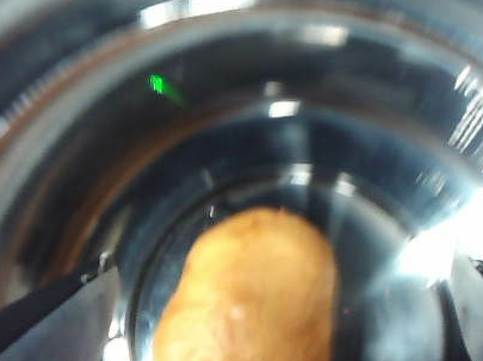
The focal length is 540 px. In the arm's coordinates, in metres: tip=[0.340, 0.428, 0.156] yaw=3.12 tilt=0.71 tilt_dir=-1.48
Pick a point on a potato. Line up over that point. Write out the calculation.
Potato: at (245, 328)
Going straight down, the gripper lands at: (295, 284)
Gap right in the image: about -0.015 m
Gap up in the image: about -0.013 m
Image right, in the arm's axes = (cos(yaw), sin(yaw)) = (cos(3.12), sin(3.12)) = (-1.000, 0.022)
Image up, in the arm's axes = (-sin(yaw), cos(yaw)) = (-0.022, -1.000)
Move = gap right * image right + gap up * image up = -0.015 * (-1.000, 0.022) + (-0.013) * (-0.022, -1.000) = (0.015, 0.013) m
Target = tip + move = (0.340, 0.428) + (0.015, 0.013) = (0.355, 0.441) m
Length of the move = sqrt(0.015^2 + 0.013^2) = 0.01985 m
Lined up before the move (within 0.02 m)? 0.01985 < 0.02, so yes
